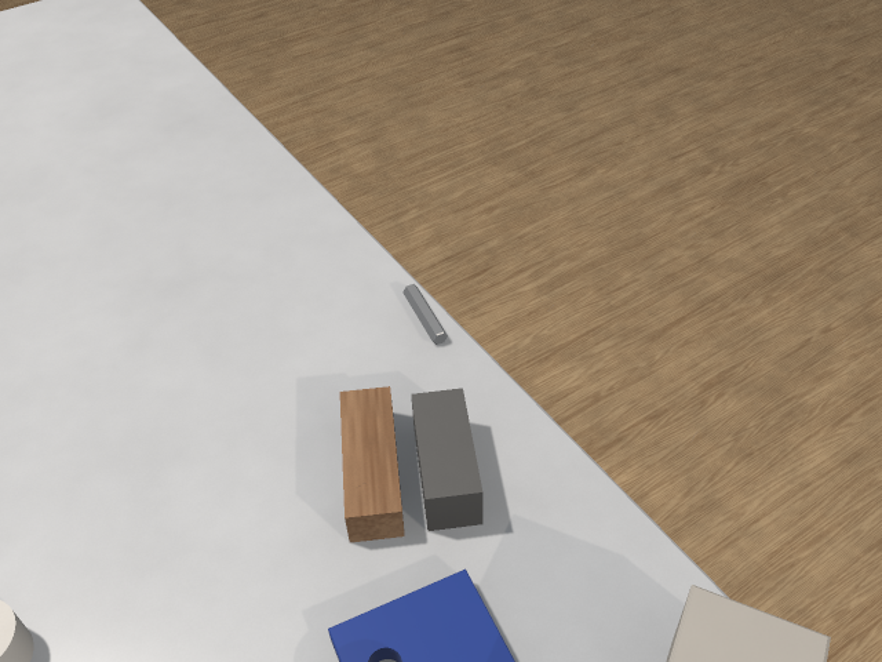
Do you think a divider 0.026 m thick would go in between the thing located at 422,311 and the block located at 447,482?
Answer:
Yes.
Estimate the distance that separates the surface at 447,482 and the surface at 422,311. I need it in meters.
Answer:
0.119
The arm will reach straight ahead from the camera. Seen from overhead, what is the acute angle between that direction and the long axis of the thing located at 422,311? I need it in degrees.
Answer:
22
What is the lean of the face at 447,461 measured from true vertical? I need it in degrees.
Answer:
90
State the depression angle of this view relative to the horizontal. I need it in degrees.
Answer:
45
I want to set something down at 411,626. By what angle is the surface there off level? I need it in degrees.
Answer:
0
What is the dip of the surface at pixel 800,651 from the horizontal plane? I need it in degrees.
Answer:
0
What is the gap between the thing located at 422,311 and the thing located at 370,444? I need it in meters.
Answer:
0.046
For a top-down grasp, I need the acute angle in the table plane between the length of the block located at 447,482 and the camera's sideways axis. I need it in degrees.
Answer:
83
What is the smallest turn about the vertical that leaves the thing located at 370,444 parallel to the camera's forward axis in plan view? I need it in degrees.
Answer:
5
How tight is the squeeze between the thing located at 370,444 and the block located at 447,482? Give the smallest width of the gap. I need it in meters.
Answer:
0.009
